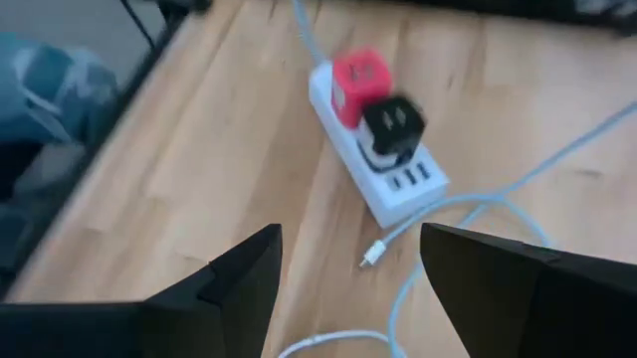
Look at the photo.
Is my end effector aligned on the black plug near x=392, y=123 inside 2.4 centimetres? (yes/no)
Answer:
no
Where's the power strip near x=400, y=198 relative to the claw, left or right?
Answer:
right
Checking alignment with the red adapter near x=359, y=74: does the arm go left or right?
Answer:
right
Given the wrist camera frame, should the end effector be moved up or down to point directly at the red adapter near x=359, y=74?
Answer:
up
